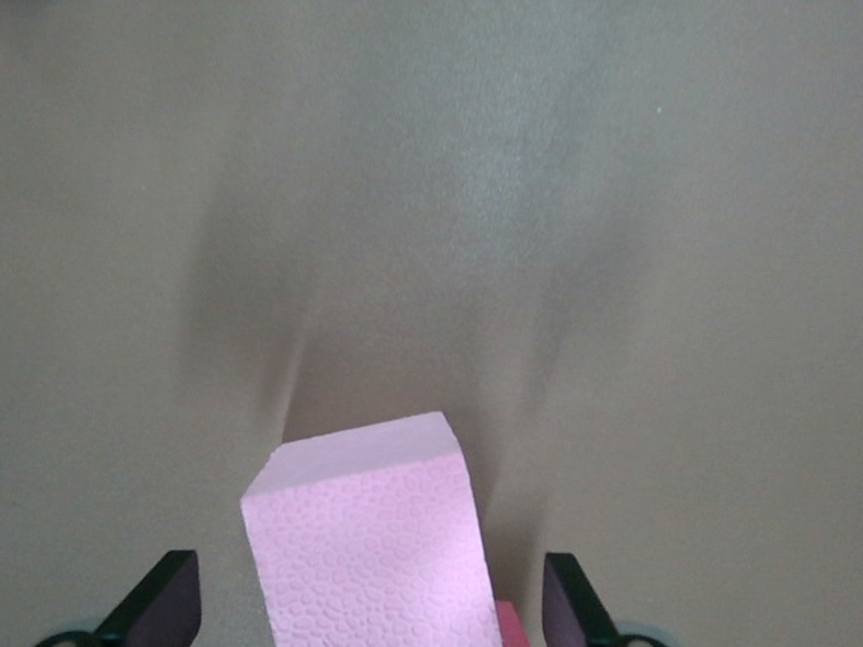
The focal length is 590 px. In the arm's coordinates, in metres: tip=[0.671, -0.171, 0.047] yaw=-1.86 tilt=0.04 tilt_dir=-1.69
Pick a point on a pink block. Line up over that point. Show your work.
Pink block: at (361, 517)
Going straight down, the gripper lands at: (371, 590)
Gap right in the picture ≈ -0.002 m
Gap up in the picture ≈ 0.024 m
Picture right, in the arm's axes = (cos(yaw), sin(yaw)) = (cos(-1.86), sin(-1.86)) = (-0.285, -0.958)
Picture up, in the arm's axes = (-sin(yaw), cos(yaw)) = (0.958, -0.285)
Move = gap right · picture right + gap up · picture up = -0.002 · (-0.285, -0.958) + 0.024 · (0.958, -0.285) = (0.024, -0.005) m
New position = tip + move = (0.671, -0.171) + (0.024, -0.005) = (0.695, -0.176) m
Length of the move = √(0.024² + (-0.005)²) = 0.025 m
Lined up before the move (within 0.02 m)? 0.025 ≥ 0.02, so no
